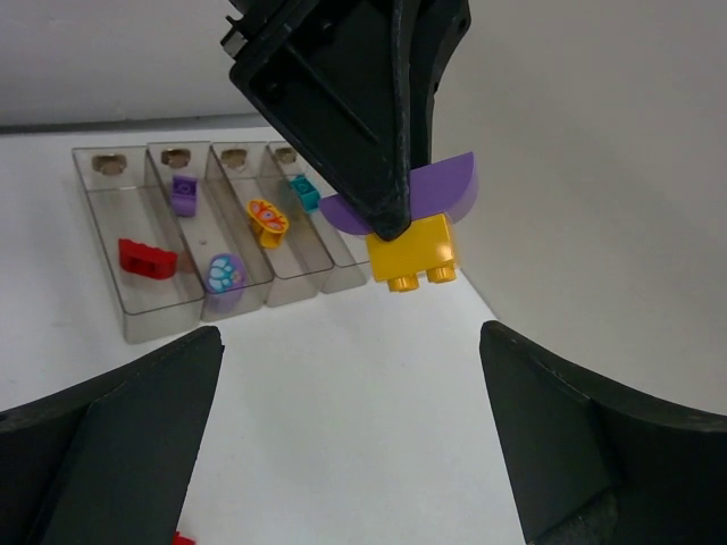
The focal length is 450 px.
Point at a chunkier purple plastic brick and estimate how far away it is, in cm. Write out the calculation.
Location: (225, 275)
Edges: (205, 283), (244, 283)
Size in pixels = 244 − 205 = 39 px
Physical size ≈ 4.3 cm
Depth = focal length × physical size ÷ size in pixels = 450 × 4.3 ÷ 39 = 49.6 cm
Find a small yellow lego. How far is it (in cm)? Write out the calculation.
Location: (425, 249)
Edges: (372, 264), (453, 245)
Size in pixels = √((453 − 372)² + (264 − 245)²) = 83 px
Physical size ≈ 3.2 cm
Depth = focal length × physical size ÷ size in pixels = 450 × 3.2 ÷ 83 = 17.3 cm
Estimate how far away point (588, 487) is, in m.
0.077
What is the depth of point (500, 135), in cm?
62.2
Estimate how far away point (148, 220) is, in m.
0.554
